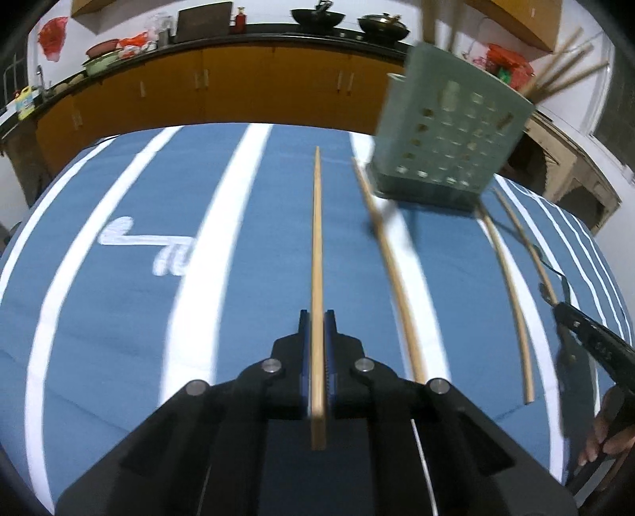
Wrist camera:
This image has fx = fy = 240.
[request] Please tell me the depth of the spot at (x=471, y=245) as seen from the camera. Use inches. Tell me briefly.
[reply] Around 7.6 inches.
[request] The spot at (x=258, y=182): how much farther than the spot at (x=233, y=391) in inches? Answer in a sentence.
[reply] It's 5.6 inches farther away.
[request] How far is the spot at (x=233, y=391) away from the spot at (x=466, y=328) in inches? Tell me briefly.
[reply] Straight line: 5.9 inches.
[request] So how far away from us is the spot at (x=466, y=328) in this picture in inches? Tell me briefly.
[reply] Estimated at 5.5 inches.
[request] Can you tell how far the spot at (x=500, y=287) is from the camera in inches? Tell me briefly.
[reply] 6.6 inches or so.
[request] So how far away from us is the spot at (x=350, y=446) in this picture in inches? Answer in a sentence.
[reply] That's 3.6 inches.
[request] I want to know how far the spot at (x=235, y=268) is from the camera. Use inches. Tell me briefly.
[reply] Roughly 5.7 inches.
